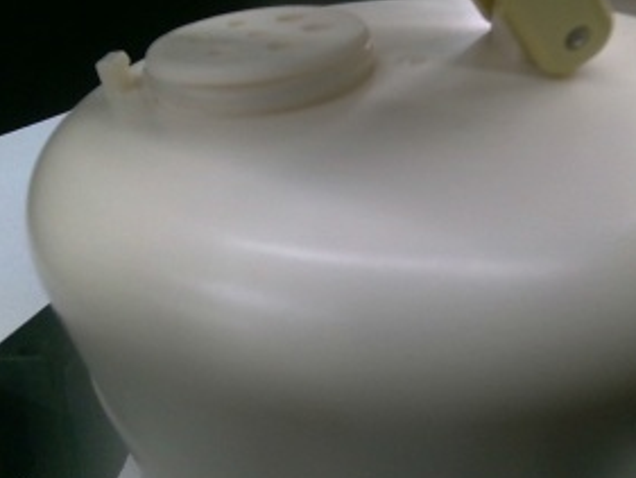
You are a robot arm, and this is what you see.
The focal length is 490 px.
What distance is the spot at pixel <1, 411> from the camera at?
I'd say 7.9 centimetres.
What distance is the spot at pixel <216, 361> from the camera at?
I'd say 5.5 centimetres.
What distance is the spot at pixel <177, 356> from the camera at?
I'd say 5.7 centimetres.
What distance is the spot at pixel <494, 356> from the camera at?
I'd say 4.8 centimetres.
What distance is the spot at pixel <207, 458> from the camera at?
I'd say 6.3 centimetres.
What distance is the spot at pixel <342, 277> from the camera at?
I'd say 5.3 centimetres.
